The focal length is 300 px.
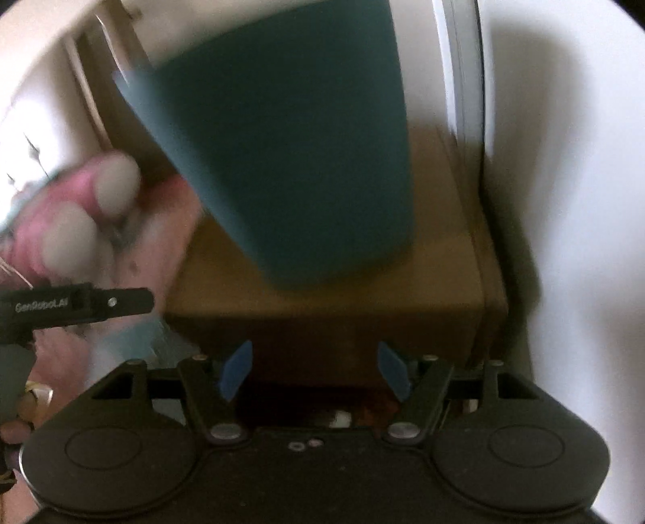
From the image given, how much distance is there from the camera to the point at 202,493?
3.9 cm

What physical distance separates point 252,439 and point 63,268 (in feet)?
1.704

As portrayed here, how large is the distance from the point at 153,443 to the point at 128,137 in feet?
2.148

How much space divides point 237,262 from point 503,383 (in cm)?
40.0

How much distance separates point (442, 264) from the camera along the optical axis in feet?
1.093

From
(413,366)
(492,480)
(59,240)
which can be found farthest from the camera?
(59,240)

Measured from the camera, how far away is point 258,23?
0.150 meters

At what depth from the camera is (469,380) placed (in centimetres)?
8.1

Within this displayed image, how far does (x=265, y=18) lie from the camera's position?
149 mm

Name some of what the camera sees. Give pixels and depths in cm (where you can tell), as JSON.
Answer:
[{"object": "bin", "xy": [290, 161]}, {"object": "toy", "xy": [88, 209], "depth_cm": 42.4}, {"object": "stand", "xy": [444, 242], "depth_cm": 34.8}, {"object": "white wall", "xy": [564, 202]}]

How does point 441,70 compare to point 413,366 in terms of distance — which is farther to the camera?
point 441,70

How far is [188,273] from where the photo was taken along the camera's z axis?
1.486ft

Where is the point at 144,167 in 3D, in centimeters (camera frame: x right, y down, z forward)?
(-36.7, -22.9, 54.7)

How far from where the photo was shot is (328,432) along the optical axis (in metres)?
0.058

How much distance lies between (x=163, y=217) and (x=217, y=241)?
152mm

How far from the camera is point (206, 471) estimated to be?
0.044 metres

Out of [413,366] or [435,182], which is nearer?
[413,366]

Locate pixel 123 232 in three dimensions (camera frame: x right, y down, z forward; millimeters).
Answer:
(-381, -84, 511)
